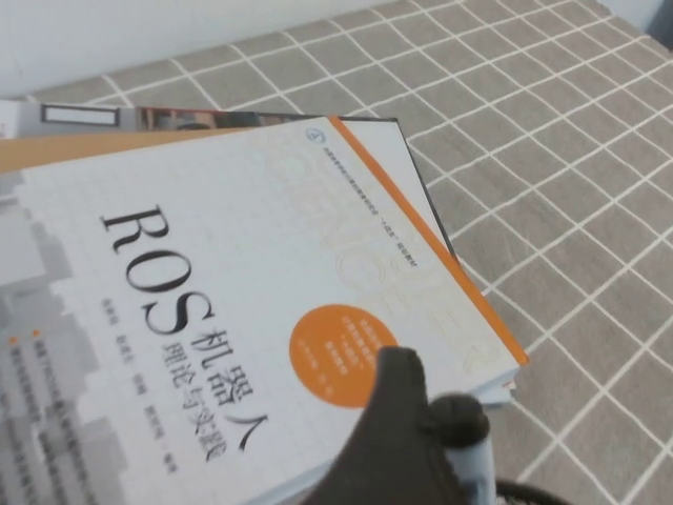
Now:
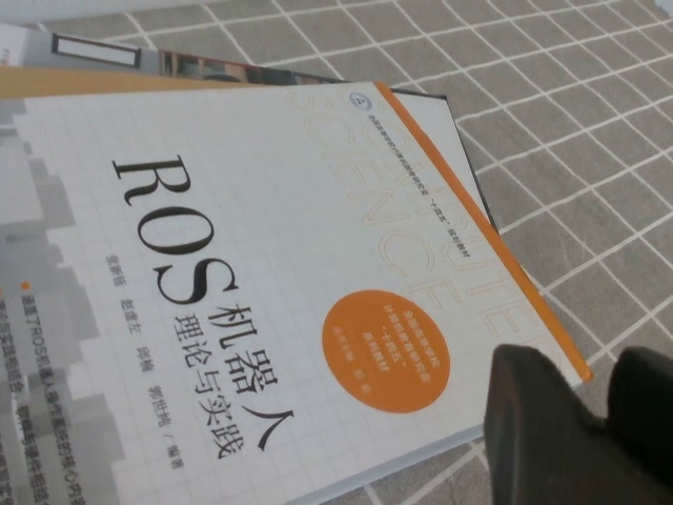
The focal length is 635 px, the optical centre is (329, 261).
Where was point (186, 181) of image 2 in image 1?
[164, 227]
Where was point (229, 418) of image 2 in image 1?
[213, 426]
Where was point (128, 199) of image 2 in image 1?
[116, 248]
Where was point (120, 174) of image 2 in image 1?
[108, 227]
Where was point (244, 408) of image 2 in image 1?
[225, 417]
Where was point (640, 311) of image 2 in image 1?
[580, 297]
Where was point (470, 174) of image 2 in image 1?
[420, 188]
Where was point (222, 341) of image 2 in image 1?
[203, 362]
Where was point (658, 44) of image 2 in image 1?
[599, 42]
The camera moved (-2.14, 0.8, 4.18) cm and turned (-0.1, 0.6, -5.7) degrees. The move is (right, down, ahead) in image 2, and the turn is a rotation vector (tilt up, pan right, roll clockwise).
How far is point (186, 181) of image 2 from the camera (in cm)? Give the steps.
In image 1: (164, 227)
Lens distortion: small
Corrected for the turn = (164, 227) rotated by (0.1, -0.6, 5.7) degrees = (161, 209)
Shift in y = 209 - 181 = 28 px
Pixels from centre = 209 - 261 = -52 px
Depth = (focal length × move down - pixels from centre × move ahead) / shift = (635 × 0.8 - (-52) × 4.18) / 28 = (508 - (-217.36)) / 28 = 725.36 / 28 = 25.9 cm
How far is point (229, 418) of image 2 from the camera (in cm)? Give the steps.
In image 1: (213, 426)
Lens distortion: small
Corrected for the turn = (213, 426) rotated by (0.1, -0.6, 5.7) degrees = (190, 412)
Shift in x = 190 - 229 = -39 px
Pixels from centre = 190 - 329 = -139 px
Depth = (focal length × move right - pixels from centre × move ahead) / shift = (635 × (-2.14) - (-139) × 4.18) / (-39) = (-1358.9 - (-581.02)) / (-39) = -777.88 / (-39) = 19.9 cm
